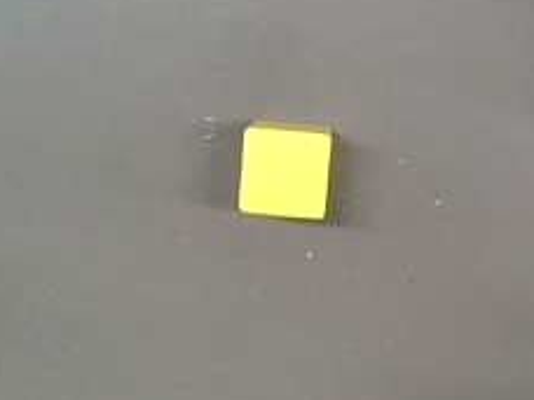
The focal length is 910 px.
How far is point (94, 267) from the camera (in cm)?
57.0
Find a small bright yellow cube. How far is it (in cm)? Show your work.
Pixel: (284, 157)
Opposite edges: (281, 217), (289, 124)
Apparent size = √((289 − 281)² + (217 − 124)²) = 93 px
True size ≈ 5.4 cm
Depth = focal length × true size / apparent size = 910 × 5.4 / 93 = 52.8 cm
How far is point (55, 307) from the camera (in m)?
0.57
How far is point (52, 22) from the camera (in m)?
0.55
